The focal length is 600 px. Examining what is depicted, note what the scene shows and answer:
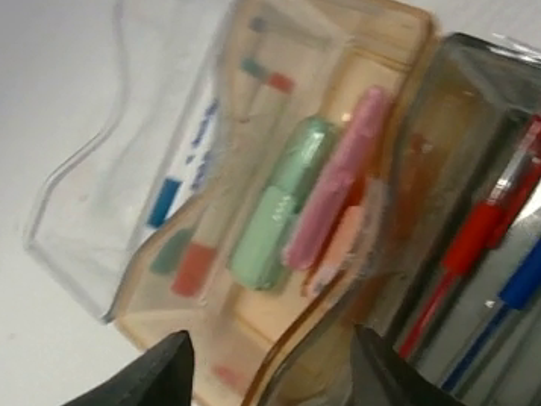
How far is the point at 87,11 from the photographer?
16.14 inches

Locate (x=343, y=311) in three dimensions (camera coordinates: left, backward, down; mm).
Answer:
(-27, -221, 41)

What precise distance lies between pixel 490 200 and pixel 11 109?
1.173 ft

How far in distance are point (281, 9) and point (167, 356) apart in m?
0.170

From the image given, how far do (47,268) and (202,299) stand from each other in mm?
141

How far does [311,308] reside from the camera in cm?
21.7

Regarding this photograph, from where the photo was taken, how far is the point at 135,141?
14.33 inches

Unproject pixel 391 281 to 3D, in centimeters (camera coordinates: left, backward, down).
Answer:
(-5.0, -24.3, 3.2)

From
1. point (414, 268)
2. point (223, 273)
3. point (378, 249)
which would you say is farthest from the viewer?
point (223, 273)

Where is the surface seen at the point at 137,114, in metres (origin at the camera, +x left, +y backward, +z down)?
(0.079, -0.366, -0.052)

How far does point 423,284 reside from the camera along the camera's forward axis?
0.242m

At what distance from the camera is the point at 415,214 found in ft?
0.781

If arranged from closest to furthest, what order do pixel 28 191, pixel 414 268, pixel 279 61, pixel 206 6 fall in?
pixel 414 268, pixel 279 61, pixel 206 6, pixel 28 191

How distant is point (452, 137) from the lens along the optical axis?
23.5cm

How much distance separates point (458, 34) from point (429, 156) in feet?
0.183

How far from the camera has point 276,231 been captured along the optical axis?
274 millimetres

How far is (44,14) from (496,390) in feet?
1.264

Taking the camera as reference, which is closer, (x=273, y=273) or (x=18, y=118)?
(x=273, y=273)

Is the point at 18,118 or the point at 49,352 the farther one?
the point at 18,118

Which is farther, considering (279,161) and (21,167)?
(21,167)

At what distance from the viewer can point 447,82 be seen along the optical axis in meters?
0.204

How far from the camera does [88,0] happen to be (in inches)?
16.15
